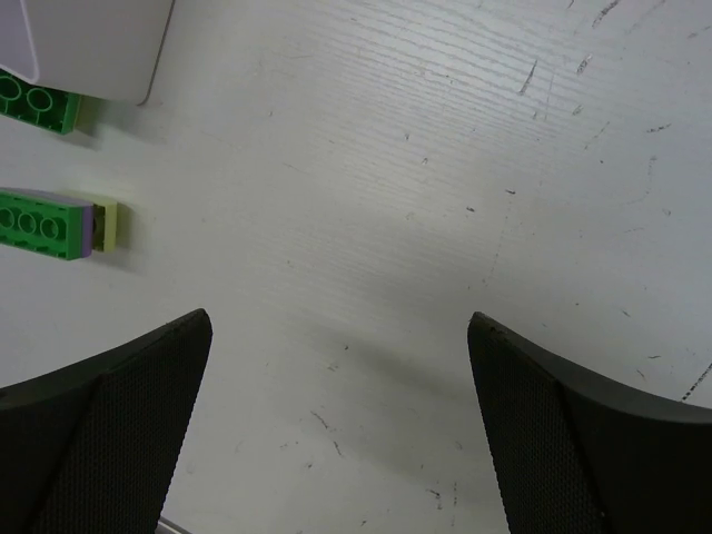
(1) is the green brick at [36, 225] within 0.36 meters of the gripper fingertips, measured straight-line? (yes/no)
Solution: yes
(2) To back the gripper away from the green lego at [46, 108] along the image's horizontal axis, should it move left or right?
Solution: right
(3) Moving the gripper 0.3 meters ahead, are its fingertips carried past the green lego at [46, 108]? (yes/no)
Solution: yes
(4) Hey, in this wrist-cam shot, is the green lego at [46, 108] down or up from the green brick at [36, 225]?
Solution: up
